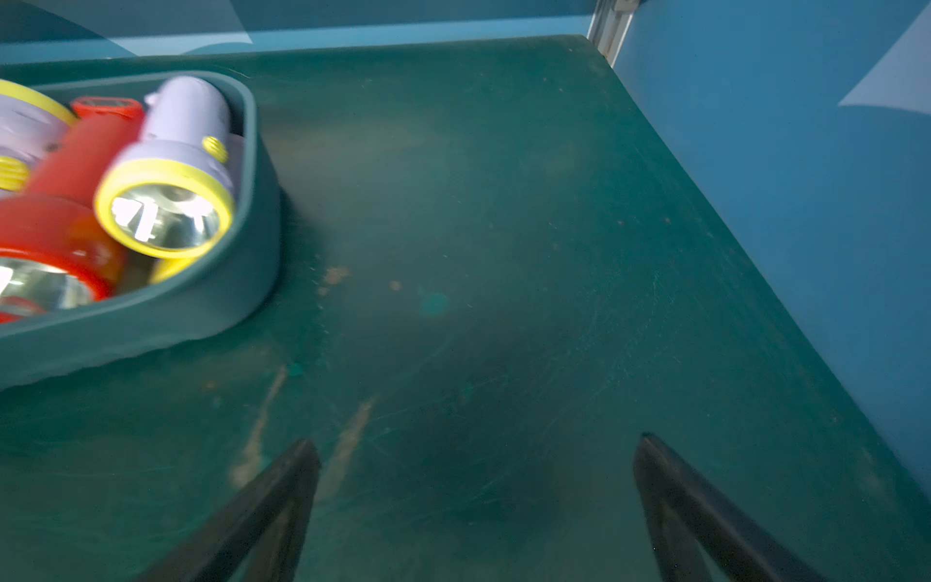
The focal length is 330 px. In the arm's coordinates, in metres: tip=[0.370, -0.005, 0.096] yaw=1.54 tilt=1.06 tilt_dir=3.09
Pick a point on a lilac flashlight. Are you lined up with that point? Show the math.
Lilac flashlight: pixel (176, 151)
Going straight down, the gripper lands at: (455, 489)
Gap right in the image ≈ -0.140 m
Gap up in the image ≈ 0.121 m
Image right, in the arm's axes = (cos(yaw), sin(yaw)) = (cos(1.54), sin(1.54)) = (0.031, 1.000)
Image up, in the arm's axes = (-sin(yaw), cos(yaw)) = (-1.000, 0.031)
Move = gap right · image right + gap up · image up = -0.140 · (0.031, 1.000) + 0.121 · (-1.000, 0.031) = (-0.125, -0.136) m
Goal = tip + move = (0.370, -0.005) + (-0.125, -0.136) = (0.245, -0.141) m
Distance to move = √((-0.125)² + (-0.136)²) = 0.185 m
Lined up (within 0.02 m)? 0.185 ≥ 0.02, so no
